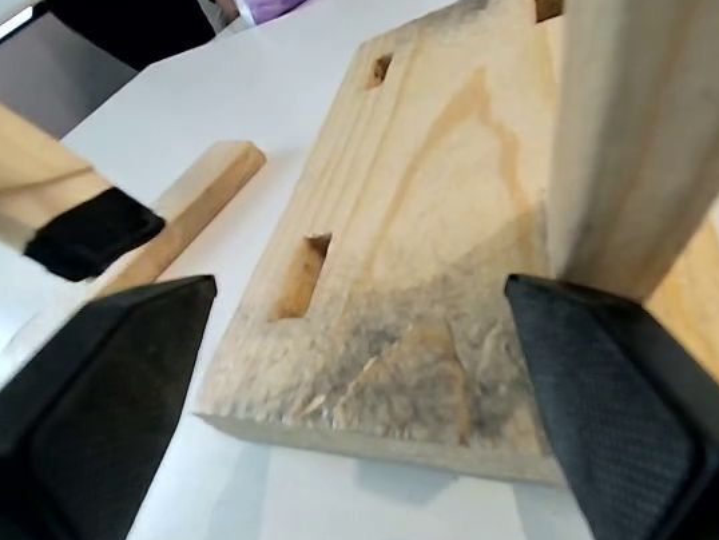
Q1. Tell me the distance from the viewpoint to point (x=365, y=512). Report lengths in inches.
A1. 4.0 in

Q2. Compute the depth of point (x=519, y=493) in camera coordinates. Report lengths in inches.
A2. 3.6 in

Q3. I want to know how far point (x=493, y=203) is from the camera. Report lengths in inches.
A3. 4.8 in

Q4. Based on this photo, what's the distance between point (x=481, y=11) and point (x=493, y=203), in inches?
A4. 5.7 in

Q5. Is point (x=646, y=313) more distant from the camera than 5 in? (Y/N)
A5. N

Q6. Estimate, in the real 3D scene, the distance from point (x=365, y=512) to point (x=519, y=493). Report lengths in inches.
A6. 1.5 in

